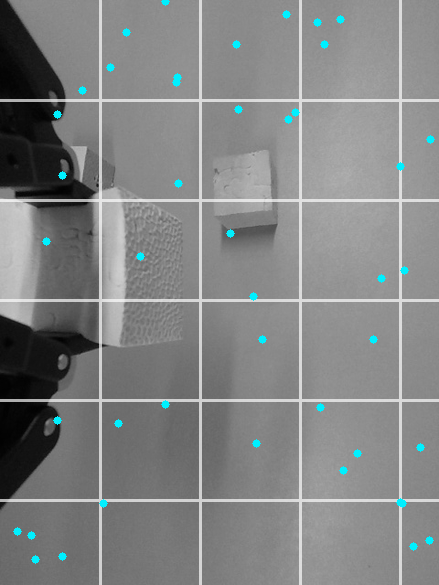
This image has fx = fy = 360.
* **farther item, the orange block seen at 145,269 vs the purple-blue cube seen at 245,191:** the purple-blue cube
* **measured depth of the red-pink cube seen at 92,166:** 42.3 cm
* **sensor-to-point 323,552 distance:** 36.7 cm
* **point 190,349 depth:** 42.0 cm
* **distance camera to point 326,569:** 36.6 cm
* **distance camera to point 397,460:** 35.4 cm
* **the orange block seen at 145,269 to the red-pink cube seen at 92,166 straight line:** 33.4 cm
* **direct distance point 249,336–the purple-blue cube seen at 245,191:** 15.9 cm
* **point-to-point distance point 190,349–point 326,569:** 27.0 cm
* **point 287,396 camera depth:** 38.7 cm
